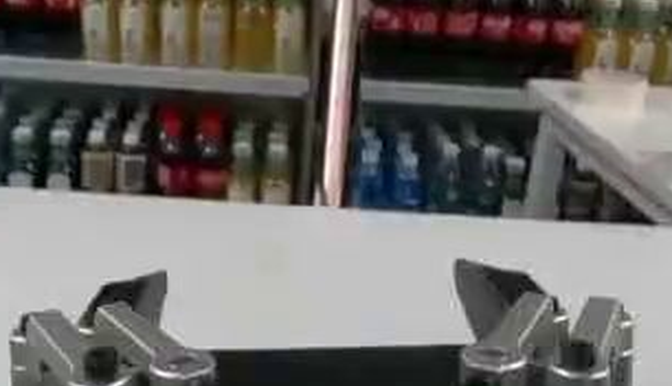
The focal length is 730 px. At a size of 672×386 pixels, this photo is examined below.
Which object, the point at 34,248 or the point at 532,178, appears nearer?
the point at 34,248

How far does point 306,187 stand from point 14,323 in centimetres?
97.8

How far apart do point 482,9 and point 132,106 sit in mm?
765

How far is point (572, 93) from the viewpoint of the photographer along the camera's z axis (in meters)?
1.198

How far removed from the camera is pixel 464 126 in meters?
1.596

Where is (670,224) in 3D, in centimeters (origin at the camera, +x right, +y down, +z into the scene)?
(38.4, 3.5, 86.0)

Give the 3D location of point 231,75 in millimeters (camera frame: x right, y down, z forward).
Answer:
(-197, -222, 1349)

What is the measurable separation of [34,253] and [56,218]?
0.200 ft

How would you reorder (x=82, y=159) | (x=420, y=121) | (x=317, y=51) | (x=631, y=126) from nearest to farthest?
(x=631, y=126)
(x=317, y=51)
(x=82, y=159)
(x=420, y=121)

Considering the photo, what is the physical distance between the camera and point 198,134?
1.428 metres

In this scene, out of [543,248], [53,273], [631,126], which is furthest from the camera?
[631,126]

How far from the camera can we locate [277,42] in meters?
1.357

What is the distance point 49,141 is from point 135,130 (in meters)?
0.167

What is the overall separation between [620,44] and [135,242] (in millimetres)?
1150

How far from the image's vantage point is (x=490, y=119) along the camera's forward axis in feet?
5.327

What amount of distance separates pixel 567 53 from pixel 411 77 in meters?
0.317

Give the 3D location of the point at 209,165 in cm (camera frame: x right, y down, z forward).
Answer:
(-25.1, -5.6, 143.2)

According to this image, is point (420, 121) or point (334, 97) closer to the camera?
point (334, 97)

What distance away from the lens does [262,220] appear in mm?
636

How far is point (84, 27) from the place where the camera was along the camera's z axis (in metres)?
1.319

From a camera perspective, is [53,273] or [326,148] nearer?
[53,273]

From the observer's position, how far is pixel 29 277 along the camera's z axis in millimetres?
511

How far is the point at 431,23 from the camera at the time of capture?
1372mm
